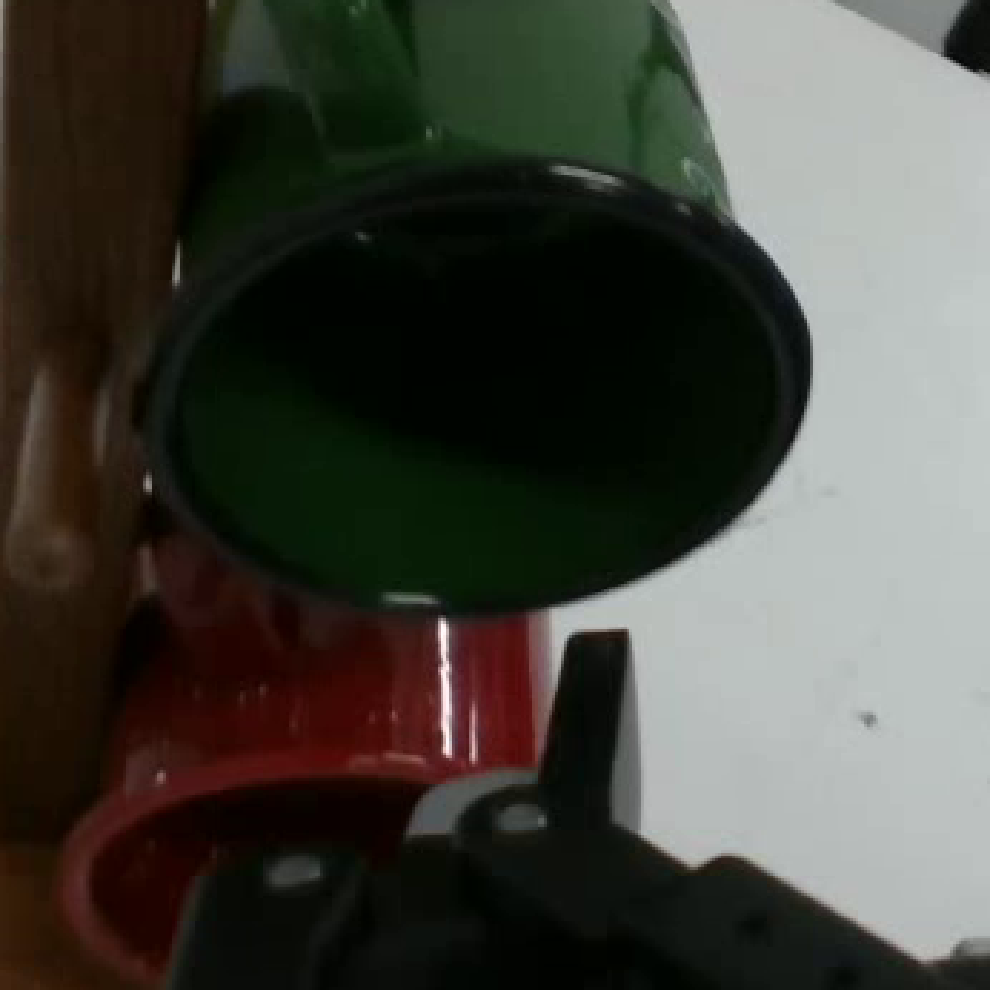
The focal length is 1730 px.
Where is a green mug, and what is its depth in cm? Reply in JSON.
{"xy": [482, 361], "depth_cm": 30.1}
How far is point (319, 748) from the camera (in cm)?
29.9
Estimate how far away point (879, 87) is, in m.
0.67
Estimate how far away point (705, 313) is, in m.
0.27
